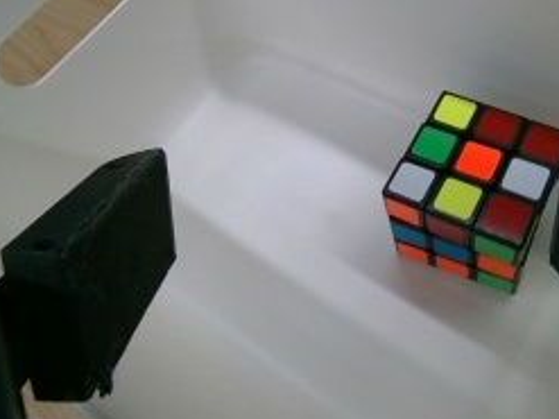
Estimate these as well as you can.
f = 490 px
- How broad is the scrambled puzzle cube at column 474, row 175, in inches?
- Just about 2.1 in.
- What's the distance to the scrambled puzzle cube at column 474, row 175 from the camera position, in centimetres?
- Somewhere near 19.0 cm.
